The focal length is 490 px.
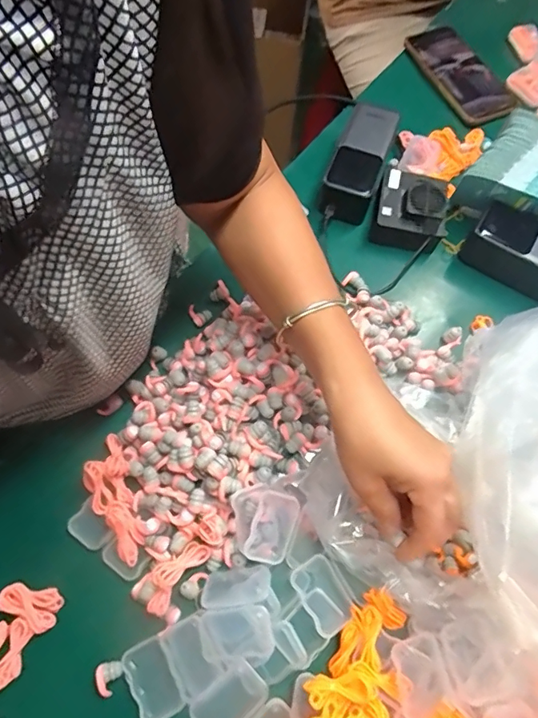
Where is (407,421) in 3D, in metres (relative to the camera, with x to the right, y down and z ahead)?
(0.093, 0.041, 0.325)

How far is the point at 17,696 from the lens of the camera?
14.91 inches

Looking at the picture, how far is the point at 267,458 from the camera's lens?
1.352 feet

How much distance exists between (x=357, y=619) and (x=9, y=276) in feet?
1.121

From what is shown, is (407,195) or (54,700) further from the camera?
(407,195)

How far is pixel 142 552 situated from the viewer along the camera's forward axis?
412 mm

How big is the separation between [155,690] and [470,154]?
0.615 metres

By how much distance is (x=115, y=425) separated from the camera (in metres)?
0.454

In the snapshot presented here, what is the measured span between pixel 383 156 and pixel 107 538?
1.537ft

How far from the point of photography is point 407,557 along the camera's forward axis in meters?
0.331

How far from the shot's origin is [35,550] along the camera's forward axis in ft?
1.404

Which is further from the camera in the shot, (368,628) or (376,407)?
(368,628)

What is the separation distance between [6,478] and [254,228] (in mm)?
317

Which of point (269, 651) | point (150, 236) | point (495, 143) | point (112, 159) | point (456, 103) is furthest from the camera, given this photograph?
point (456, 103)

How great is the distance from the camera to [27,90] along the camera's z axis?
188 millimetres

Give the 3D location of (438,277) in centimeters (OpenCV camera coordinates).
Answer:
(18.3, -8.8, 52.7)

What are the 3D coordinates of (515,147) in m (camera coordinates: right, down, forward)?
(0.249, -0.213, 0.491)

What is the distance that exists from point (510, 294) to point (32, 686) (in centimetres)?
56.7

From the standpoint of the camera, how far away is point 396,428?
12.36 inches

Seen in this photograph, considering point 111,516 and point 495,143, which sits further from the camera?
point 495,143

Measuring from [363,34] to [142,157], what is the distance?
2.894 ft

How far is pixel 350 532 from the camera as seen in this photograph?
387 millimetres

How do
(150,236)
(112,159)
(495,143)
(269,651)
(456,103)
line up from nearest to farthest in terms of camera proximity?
(112,159), (150,236), (269,651), (495,143), (456,103)
